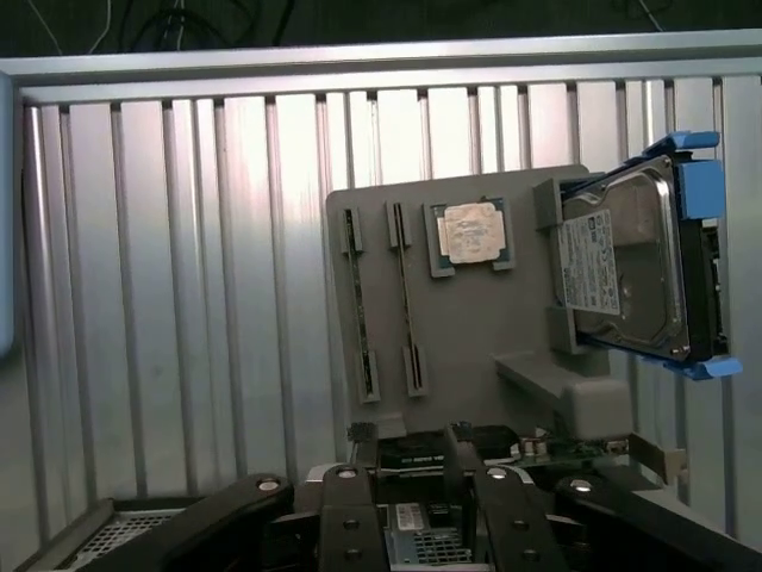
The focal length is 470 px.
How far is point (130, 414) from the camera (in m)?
0.37
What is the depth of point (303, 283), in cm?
37.0
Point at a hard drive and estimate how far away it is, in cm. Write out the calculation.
Pixel: (638, 283)
Opposite edges: (628, 168), (645, 353)
Size in pixels = √((645 − 628)² + (353 − 168)²) = 186 px
Physical size ≈ 10.2 cm
Distance = focal length × physical size / size in pixels = 470 × 10.2 / 186 = 25.8 cm
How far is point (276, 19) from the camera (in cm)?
118.9
